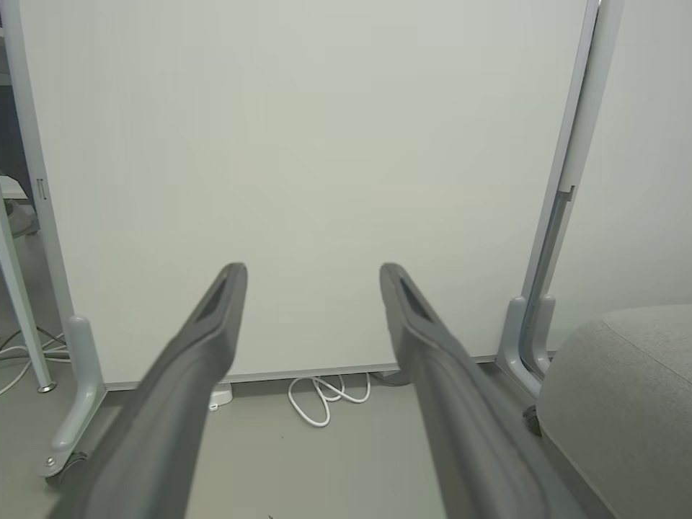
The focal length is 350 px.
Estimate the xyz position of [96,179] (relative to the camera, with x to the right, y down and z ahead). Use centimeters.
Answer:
(-43.5, -13.9, 58.1)

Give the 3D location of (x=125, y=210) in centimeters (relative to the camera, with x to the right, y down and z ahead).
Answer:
(-39.9, -8.8, 60.9)

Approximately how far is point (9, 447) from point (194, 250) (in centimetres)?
55.6

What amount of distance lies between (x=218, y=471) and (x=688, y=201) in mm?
1192

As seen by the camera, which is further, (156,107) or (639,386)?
(156,107)

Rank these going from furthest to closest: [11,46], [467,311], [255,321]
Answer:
1. [467,311]
2. [255,321]
3. [11,46]

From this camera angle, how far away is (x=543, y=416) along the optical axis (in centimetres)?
64.5

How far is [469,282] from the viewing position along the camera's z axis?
0.815 m

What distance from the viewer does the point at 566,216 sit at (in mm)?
800

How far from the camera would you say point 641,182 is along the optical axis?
800mm

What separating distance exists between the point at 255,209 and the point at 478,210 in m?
0.457

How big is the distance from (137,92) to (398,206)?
1.660 ft

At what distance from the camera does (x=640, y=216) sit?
83.5 cm

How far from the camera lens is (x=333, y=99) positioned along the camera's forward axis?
2.006ft

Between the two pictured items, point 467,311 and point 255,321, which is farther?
point 467,311

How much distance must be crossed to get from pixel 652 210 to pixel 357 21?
793 mm

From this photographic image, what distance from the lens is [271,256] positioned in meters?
0.697

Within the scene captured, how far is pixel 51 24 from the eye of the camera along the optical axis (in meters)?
0.485

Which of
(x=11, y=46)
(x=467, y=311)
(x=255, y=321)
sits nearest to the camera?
(x=11, y=46)

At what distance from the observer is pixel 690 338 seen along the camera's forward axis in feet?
1.642

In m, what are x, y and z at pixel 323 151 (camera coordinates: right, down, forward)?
(-0.041, -0.199, 0.641)

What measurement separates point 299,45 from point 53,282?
0.629 m

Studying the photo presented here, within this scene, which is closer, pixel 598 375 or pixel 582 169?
pixel 598 375
